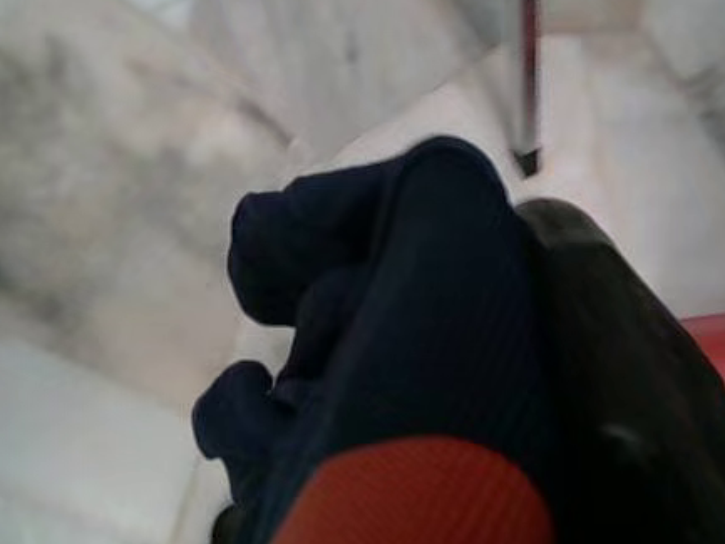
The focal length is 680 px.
Question: Tell me the distance from the viewpoint to the spot at pixel x=402, y=174.
Answer: Roughly 8.9 centimeters.

Question: Tell me the distance from the viewpoint to the spot at pixel x=290, y=74.
Answer: Roughly 72.6 centimeters.

Question: Tell me the distance from the viewpoint to the spot at pixel x=7, y=81.
Answer: Roughly 70.4 centimeters.

Question: Tell me the distance from the viewpoint to the spot at pixel x=5, y=479.
Answer: Roughly 63.5 centimeters.

Question: Tell me the distance from the viewpoint to the spot at pixel x=34, y=511.
Answer: Roughly 63.3 centimeters.

Question: Tell me the distance from the viewpoint to the spot at pixel x=640, y=32.
Answer: Roughly 78.4 centimeters.

